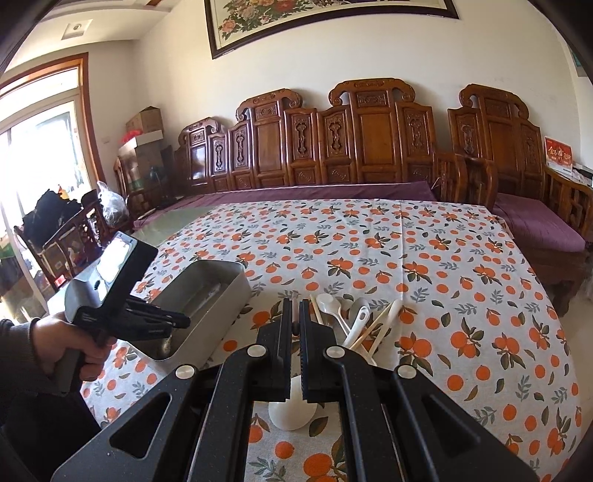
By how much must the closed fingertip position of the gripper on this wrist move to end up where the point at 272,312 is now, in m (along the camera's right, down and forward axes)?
(-0.035, 0.056, 0.201)

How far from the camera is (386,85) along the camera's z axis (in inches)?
38.27

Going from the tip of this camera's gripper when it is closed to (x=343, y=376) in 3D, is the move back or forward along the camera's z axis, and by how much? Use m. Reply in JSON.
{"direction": "back", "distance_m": 0.062}

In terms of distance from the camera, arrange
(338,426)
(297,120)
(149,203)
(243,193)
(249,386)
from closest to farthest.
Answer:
(249,386)
(338,426)
(297,120)
(243,193)
(149,203)

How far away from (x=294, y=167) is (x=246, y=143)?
1.391ft

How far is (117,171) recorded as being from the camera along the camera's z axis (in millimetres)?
1586

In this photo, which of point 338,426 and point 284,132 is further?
point 284,132

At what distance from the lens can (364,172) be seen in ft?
3.99

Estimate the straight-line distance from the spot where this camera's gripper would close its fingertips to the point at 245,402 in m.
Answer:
0.08

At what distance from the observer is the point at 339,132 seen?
3.955ft

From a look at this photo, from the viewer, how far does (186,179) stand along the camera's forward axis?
183.3cm

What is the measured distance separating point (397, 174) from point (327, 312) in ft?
3.67

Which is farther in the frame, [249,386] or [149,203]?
[149,203]

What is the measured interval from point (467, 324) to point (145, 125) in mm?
2507

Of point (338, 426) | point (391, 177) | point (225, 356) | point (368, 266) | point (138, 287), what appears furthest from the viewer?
point (391, 177)

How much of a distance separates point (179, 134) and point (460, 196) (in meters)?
2.19

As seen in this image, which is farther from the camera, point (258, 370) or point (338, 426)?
point (338, 426)

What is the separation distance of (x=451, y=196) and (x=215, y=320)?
86.7 centimetres

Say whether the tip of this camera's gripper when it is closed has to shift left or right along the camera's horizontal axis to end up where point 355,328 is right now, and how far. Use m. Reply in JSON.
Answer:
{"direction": "right", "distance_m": 0.070}

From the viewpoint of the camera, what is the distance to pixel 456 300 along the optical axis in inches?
10.66

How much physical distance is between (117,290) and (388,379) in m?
0.23

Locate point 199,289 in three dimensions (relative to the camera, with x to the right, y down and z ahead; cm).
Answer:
(-18.0, 7.3, 40.1)

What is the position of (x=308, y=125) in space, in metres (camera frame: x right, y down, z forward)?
(0.084, -0.773, 1.266)

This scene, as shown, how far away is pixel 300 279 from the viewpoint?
389mm

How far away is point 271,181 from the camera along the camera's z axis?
148.4 cm

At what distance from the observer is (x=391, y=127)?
3.503 feet

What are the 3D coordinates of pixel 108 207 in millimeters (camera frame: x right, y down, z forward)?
(-1638, -378, 1473)
